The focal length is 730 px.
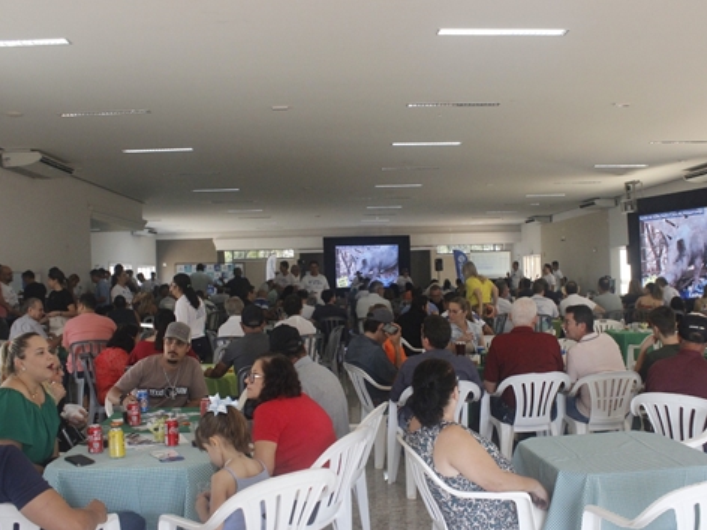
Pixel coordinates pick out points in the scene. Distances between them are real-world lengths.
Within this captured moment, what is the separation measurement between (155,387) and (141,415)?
0.53 m

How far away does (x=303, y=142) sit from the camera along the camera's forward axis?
26.3 ft

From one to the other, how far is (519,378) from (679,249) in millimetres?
9097

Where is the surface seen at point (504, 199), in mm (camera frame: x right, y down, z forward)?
(3149, -1363, 15160)

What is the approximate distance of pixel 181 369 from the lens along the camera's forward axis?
4077mm

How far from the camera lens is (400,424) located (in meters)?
4.36

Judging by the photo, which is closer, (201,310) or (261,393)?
(261,393)

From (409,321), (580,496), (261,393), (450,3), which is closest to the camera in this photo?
(580,496)

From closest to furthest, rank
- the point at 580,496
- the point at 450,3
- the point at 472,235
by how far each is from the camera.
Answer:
the point at 580,496 < the point at 450,3 < the point at 472,235

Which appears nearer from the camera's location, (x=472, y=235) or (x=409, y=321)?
(x=409, y=321)

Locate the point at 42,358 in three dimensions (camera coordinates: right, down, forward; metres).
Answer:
(-1.30, 0.39, 3.05)

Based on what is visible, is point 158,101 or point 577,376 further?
point 158,101

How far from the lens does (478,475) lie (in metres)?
2.46

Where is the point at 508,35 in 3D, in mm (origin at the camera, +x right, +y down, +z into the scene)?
(965, -1431, 4521)

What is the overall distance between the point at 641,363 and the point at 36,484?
3663 millimetres

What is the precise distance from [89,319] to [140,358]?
1615 mm

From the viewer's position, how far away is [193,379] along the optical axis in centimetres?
410

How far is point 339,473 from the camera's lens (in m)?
2.75

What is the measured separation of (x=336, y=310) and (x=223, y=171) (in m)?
2.44

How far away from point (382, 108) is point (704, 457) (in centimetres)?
449

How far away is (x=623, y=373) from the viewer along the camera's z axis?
14.1 feet

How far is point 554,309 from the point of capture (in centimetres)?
839

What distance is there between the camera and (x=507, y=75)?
215 inches
